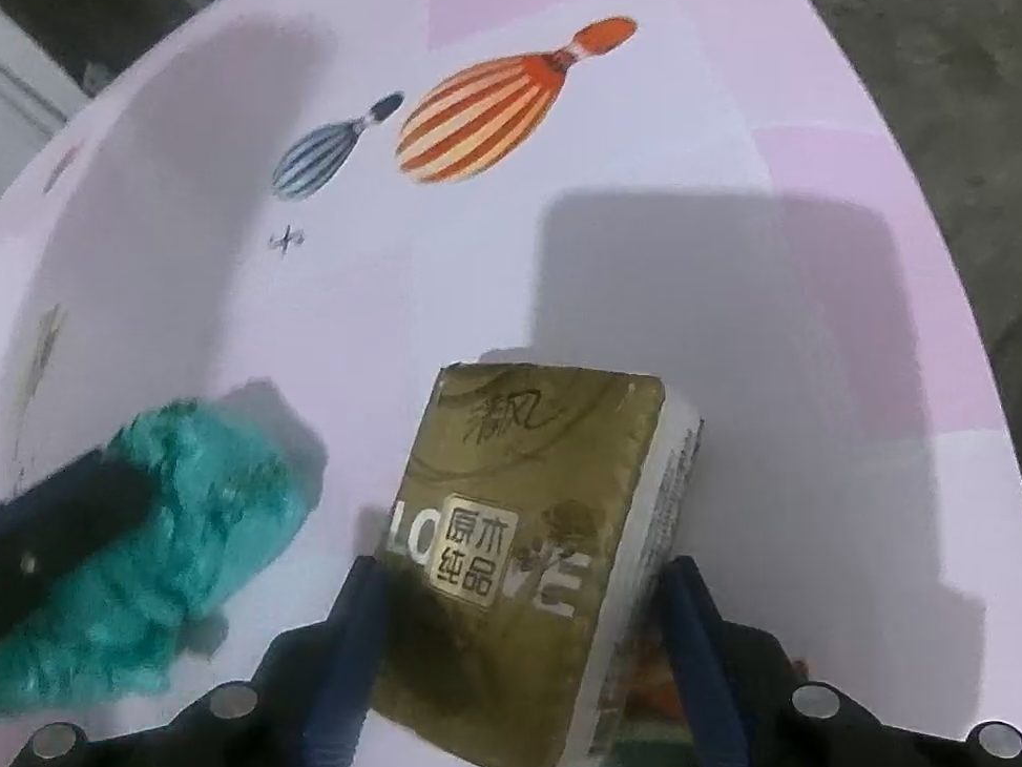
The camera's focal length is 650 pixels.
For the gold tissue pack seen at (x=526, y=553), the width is 5.2 cm.
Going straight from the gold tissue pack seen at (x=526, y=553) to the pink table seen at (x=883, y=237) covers 11.8 cm.
